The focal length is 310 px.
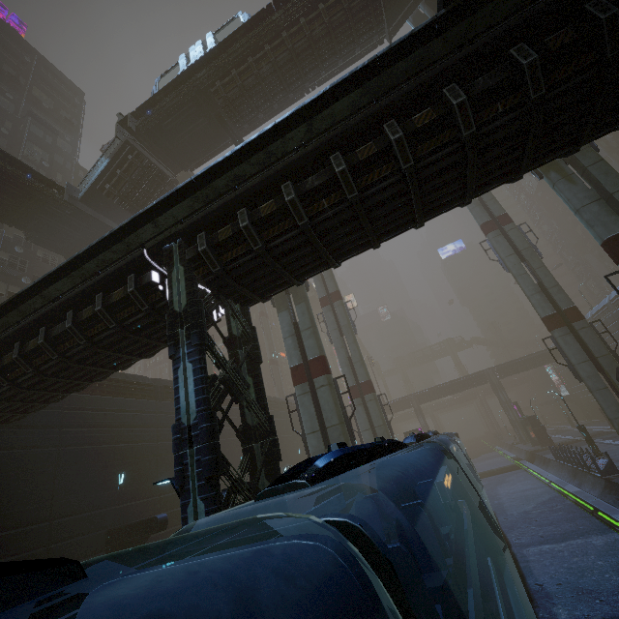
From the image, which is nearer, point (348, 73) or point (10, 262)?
point (348, 73)

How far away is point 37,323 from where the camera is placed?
10.3 m

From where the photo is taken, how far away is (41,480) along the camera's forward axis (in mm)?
14570

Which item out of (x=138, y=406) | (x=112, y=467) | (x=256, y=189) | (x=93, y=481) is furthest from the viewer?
(x=138, y=406)

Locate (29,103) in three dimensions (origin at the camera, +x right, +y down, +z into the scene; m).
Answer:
(-33.13, -24.32, 36.62)

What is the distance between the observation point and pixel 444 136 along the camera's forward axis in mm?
6621

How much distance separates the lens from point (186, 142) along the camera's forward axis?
2398 centimetres

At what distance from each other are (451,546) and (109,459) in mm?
18868

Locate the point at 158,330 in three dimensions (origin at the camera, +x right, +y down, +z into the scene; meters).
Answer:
(-4.99, 0.69, 10.20)

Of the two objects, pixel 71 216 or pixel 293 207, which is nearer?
pixel 293 207

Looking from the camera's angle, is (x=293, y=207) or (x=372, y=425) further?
(x=372, y=425)

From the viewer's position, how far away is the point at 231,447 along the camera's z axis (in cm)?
2689

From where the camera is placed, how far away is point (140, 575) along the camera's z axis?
1.87 meters

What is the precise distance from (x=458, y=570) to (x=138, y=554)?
58.3ft

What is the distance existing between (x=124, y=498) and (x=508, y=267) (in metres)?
30.5

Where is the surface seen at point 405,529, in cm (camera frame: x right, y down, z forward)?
(128, 292, 411)

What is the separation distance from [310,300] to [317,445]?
2207 inches

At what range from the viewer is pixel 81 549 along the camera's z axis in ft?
48.2

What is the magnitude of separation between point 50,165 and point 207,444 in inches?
1662

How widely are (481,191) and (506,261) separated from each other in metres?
19.8

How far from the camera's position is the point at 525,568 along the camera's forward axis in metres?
13.6

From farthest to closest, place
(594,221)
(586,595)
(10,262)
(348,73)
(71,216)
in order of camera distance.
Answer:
(10,262) → (71,216) → (594,221) → (586,595) → (348,73)

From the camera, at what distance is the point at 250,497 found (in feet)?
23.5
